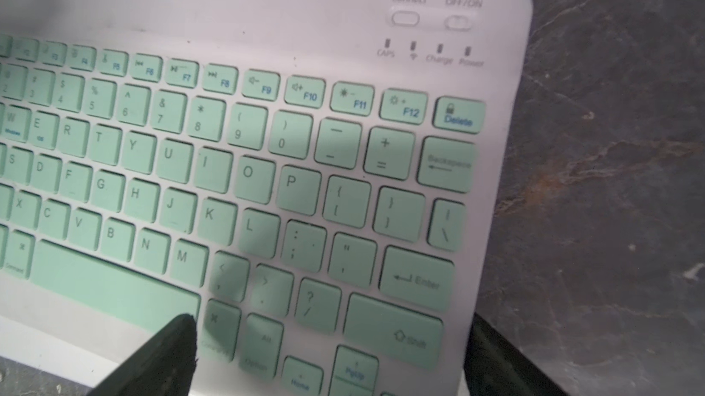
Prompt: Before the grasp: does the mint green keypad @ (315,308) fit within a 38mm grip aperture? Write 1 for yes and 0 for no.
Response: 1

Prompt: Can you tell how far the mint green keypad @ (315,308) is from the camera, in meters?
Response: 0.102m

